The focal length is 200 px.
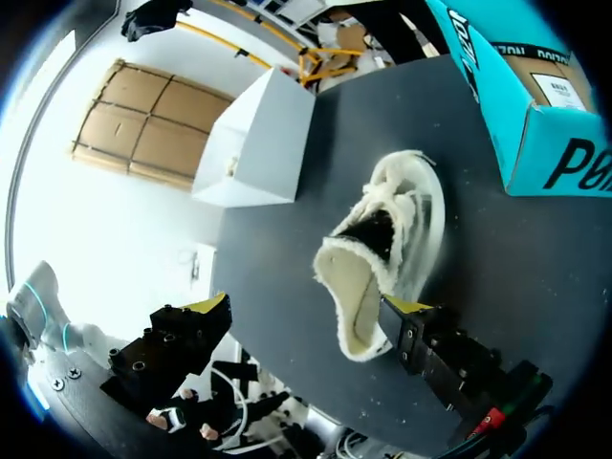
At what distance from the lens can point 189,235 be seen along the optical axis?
130.3 cm

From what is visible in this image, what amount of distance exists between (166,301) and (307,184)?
4.739ft

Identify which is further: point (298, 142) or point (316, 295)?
point (298, 142)

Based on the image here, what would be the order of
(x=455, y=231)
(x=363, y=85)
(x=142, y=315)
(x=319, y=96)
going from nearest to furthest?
1. (x=455, y=231)
2. (x=363, y=85)
3. (x=319, y=96)
4. (x=142, y=315)

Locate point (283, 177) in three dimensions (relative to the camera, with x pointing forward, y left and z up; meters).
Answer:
(0.394, 0.043, 0.098)

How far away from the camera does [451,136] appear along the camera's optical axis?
20.6 cm

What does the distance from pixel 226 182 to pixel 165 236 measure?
1194 mm

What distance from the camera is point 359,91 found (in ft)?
1.13

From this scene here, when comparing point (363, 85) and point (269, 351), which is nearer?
point (363, 85)

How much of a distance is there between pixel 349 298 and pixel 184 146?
1.39 metres

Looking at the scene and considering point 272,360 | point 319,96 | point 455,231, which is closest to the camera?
point 455,231

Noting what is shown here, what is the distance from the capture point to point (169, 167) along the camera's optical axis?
1.07 metres

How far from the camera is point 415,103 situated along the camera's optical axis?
252 millimetres

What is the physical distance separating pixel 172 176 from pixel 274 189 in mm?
1094

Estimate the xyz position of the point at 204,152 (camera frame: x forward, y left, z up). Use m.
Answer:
(0.602, 0.348, 0.254)

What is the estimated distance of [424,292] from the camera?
20.5 cm

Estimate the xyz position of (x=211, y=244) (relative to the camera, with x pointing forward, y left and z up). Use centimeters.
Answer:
(140.9, 70.4, -13.6)

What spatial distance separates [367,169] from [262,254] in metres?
0.30

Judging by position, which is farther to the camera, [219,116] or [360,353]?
[219,116]

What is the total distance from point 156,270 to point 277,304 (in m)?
1.26

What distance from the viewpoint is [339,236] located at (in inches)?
6.50

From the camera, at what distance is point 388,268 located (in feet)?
0.48

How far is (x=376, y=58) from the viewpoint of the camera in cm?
104.8
